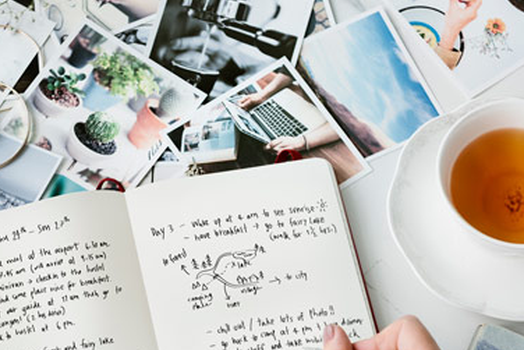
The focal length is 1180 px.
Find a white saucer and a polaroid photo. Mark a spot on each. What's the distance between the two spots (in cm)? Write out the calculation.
White saucer: pixel (488, 267), depth ≈ 68.6 cm
Polaroid photo: pixel (265, 128), depth ≈ 75.2 cm
Difference across the image ≈ 15.5 cm
Depth difference = 75.2 - 68.6 = 6.6 cm
Straight-line distance = √(difference across the image² + depth difference²) = √(15.5² + 6.6²) = 16.8 cm
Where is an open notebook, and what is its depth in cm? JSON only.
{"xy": [158, 332], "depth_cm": 69.8}
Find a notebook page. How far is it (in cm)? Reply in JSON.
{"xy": [250, 322], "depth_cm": 70.0}
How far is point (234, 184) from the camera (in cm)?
72.0
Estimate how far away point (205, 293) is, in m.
0.70
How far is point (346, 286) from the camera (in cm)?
70.9
